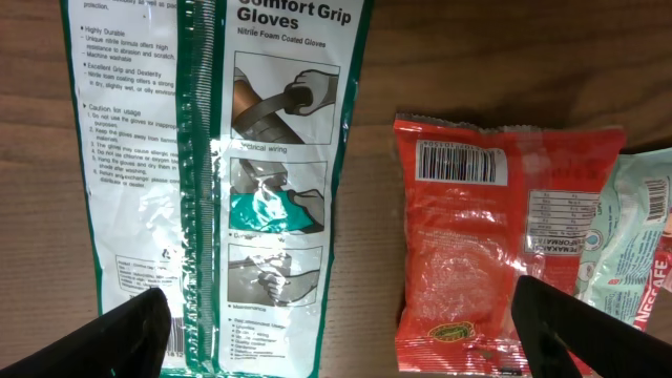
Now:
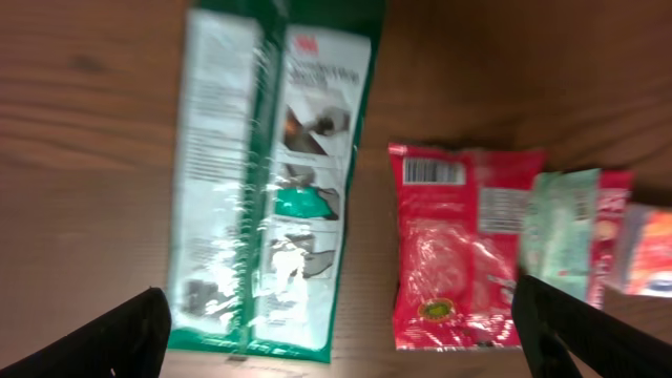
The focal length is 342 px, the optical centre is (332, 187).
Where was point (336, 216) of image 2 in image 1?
[320, 226]
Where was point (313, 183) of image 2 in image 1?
[285, 185]
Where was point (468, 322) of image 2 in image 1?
[491, 345]
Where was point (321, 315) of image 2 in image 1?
[305, 343]
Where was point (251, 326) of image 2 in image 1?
[214, 358]
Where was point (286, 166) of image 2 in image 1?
[243, 162]
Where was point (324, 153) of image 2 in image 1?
[300, 141]
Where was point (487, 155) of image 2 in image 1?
[540, 138]
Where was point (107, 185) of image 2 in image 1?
out of view
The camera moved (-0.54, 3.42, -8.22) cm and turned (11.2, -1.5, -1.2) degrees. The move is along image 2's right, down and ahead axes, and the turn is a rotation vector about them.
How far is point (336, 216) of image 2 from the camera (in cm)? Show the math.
Match in image 1: (320, 226)
Lens distortion: small
Without the rotation = (320, 226) rotated by (-11.2, 1.5, 1.2) degrees = (327, 296)
Parallax in y = 296 − 216 = 80 px
Pixels from centre = 296 − 187 = 109 px
Depth = (focal length × move down − pixels from centre × move ahead) ÷ parallax = (342 × 3.42 − 109 × (-8.22)) ÷ 80 = (1169.64 − (-895.98)) ÷ 80 = 2065.62 ÷ 80 = 25.8 cm
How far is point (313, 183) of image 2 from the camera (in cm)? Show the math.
Match in image 1: (285, 185)
Lens distortion: small
Without the rotation = (285, 185) rotated by (-11.2, 1.5, 1.2) degrees = (293, 252)
Parallax in y = 252 − 183 = 69 px
Pixels from centre = 252 − 187 = 65 px
Depth = (focal length × move down − pixels from centre × move ahead) ÷ parallax = (342 × 3.42 − 65 × (-8.22)) ÷ 69 = (1169.64 − (-534.3)) ÷ 69 = 1703.94 ÷ 69 = 24.7 cm
